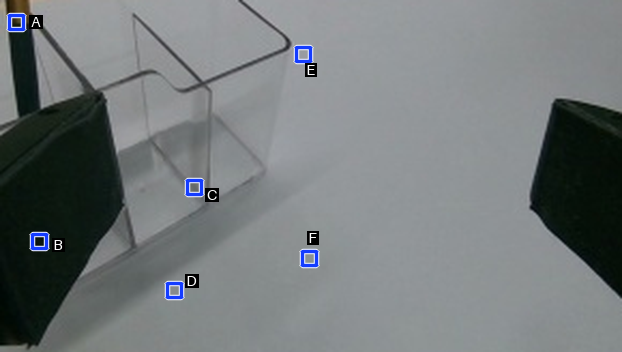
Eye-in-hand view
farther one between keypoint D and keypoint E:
keypoint E
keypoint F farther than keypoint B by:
163mm
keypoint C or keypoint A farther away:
keypoint C
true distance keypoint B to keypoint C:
147mm
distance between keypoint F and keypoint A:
157mm
